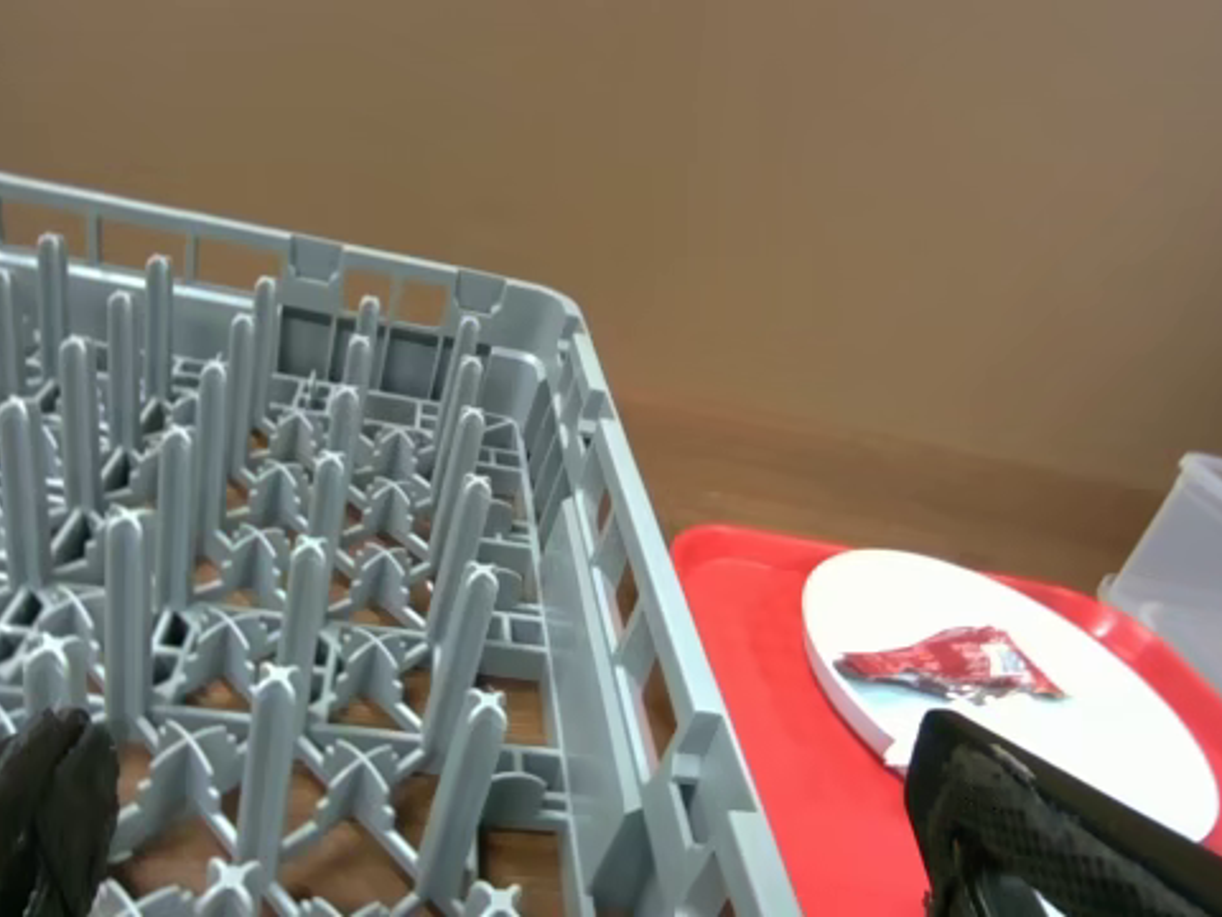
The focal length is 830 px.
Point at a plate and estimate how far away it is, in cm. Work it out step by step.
Position in the image: (887, 597)
Edge pixels: (806, 639), (1185, 727)
Apparent size = √((1185 − 806)² + (727 − 639)²) = 389 px
True size ≈ 18.9 cm
Depth = focal length × true size ÷ apparent size = 830 × 18.9 ÷ 389 = 40.3 cm
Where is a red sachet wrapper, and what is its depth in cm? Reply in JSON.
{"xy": [966, 663], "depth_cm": 39.9}
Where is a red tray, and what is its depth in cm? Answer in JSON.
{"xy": [831, 798], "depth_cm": 32.7}
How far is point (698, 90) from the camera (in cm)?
53.8
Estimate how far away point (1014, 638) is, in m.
0.444
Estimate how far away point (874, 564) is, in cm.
45.4
